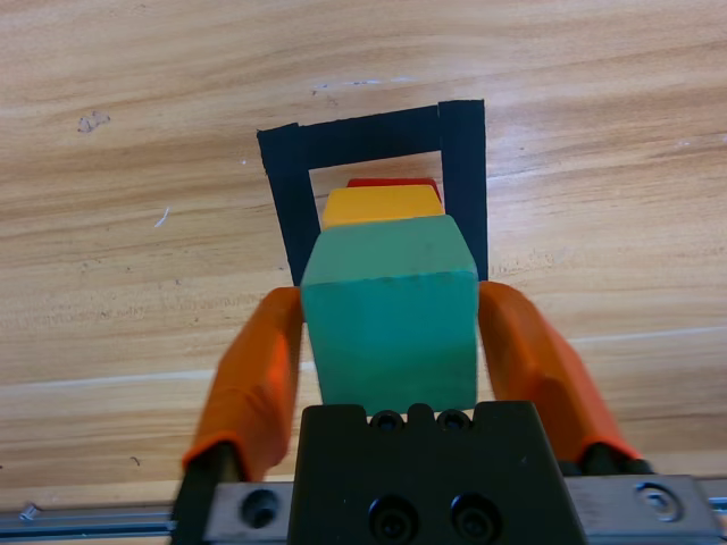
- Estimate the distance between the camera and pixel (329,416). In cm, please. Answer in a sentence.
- The picture puts pixel (329,416) at a depth of 7.9 cm.
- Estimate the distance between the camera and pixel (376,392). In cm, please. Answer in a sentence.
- The picture puts pixel (376,392) at a depth of 11.8 cm.
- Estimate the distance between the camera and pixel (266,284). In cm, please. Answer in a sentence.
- The picture puts pixel (266,284) at a depth of 23.9 cm.
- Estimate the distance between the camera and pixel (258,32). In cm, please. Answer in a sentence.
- The picture puts pixel (258,32) at a depth of 18.7 cm.
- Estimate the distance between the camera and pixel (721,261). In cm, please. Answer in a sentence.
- The picture puts pixel (721,261) at a depth of 21.9 cm.
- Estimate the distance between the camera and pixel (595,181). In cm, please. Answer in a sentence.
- The picture puts pixel (595,181) at a depth of 20.5 cm.
